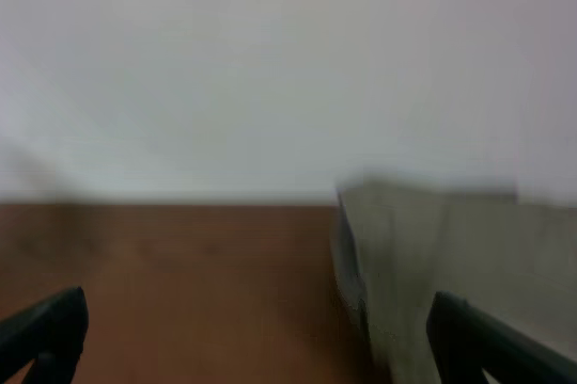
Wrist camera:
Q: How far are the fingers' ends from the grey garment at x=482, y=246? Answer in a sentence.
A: The gap from the gripper tips to the grey garment at x=482, y=246 is around 0.421 meters.
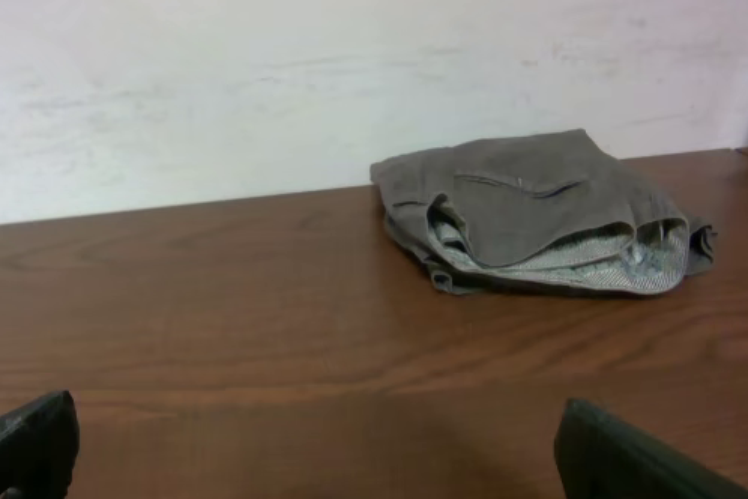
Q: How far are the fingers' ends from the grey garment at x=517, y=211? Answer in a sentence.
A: The gap from the gripper tips to the grey garment at x=517, y=211 is around 0.389 meters.
